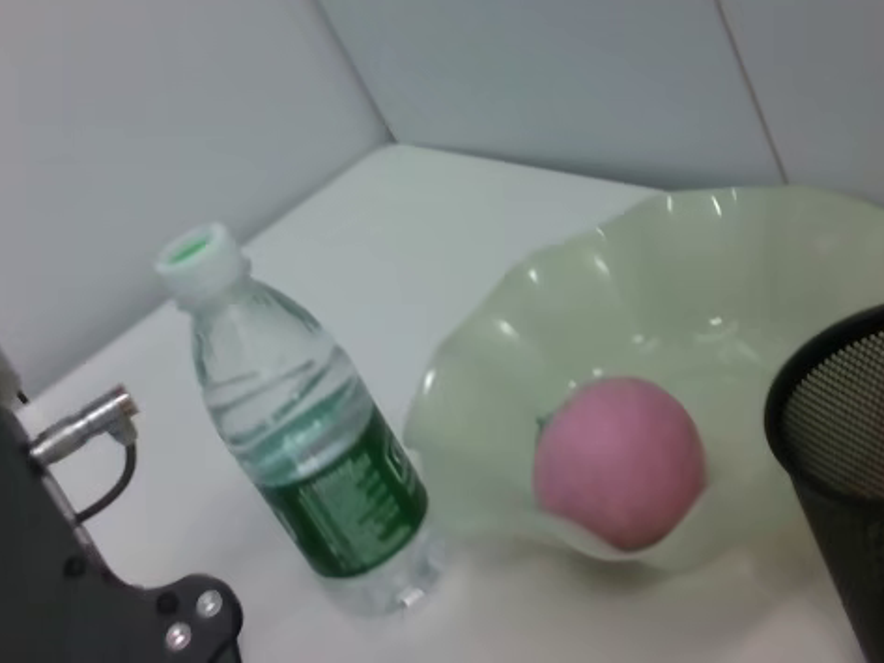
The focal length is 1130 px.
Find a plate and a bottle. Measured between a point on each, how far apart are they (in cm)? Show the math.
Plate: at (724, 327), depth ≈ 51.7 cm
Bottle: at (307, 452), depth ≈ 43.9 cm
Offset across the image ≈ 18.8 cm
Depth offset = 51.7 - 43.9 = 7.8 cm
Distance = √(offset across the image² + depth offset²) = √(18.8² + 7.8²) = 20.4 cm
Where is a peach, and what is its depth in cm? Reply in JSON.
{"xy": [621, 460], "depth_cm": 41.4}
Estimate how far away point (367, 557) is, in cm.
45.7
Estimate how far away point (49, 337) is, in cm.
87.4
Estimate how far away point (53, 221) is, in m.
0.854
